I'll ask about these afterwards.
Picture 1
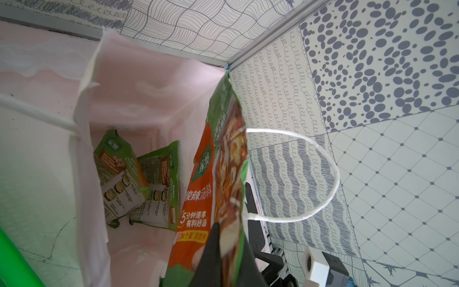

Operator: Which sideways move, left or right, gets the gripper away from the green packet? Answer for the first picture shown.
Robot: right
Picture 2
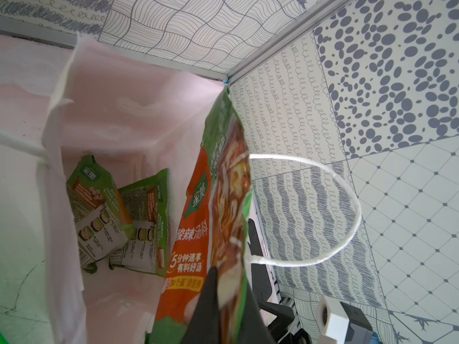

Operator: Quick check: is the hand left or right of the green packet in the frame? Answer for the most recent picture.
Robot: right
